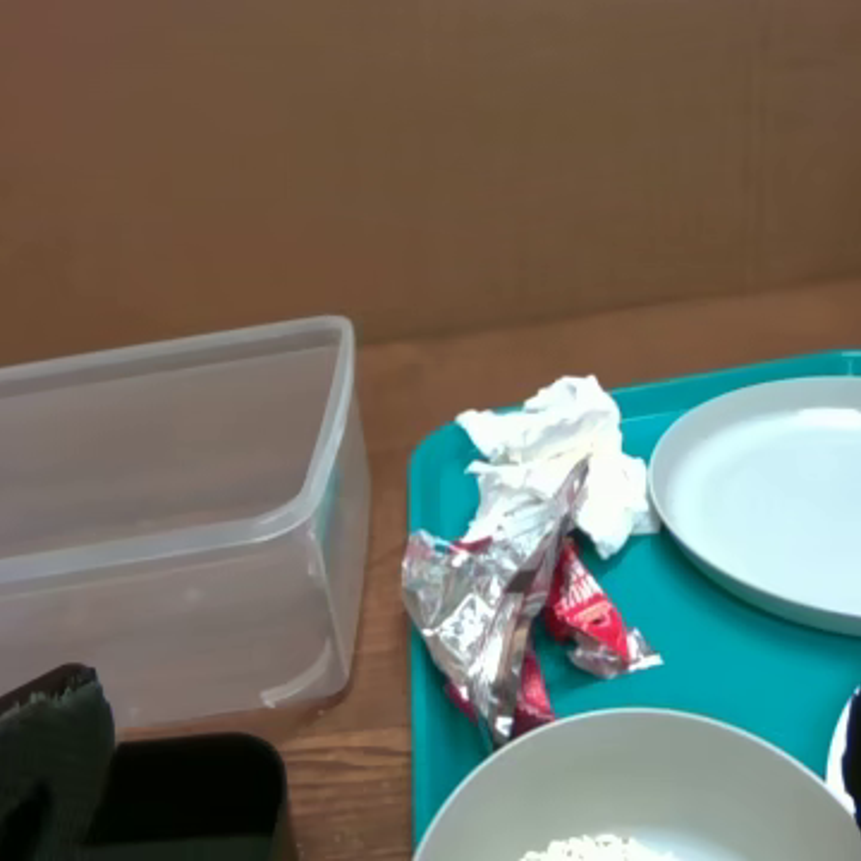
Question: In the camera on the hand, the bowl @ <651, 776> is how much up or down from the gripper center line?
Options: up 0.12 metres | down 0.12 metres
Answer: down 0.12 metres

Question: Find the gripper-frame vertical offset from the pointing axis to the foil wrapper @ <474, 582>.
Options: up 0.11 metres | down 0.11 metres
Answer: down 0.11 metres

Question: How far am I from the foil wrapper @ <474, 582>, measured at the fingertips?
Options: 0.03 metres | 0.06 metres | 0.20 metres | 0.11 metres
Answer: 0.20 metres

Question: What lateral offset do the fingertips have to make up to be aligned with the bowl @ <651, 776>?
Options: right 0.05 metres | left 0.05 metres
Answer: right 0.05 metres

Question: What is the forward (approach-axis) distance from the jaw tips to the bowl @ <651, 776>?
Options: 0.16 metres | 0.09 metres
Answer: 0.09 metres

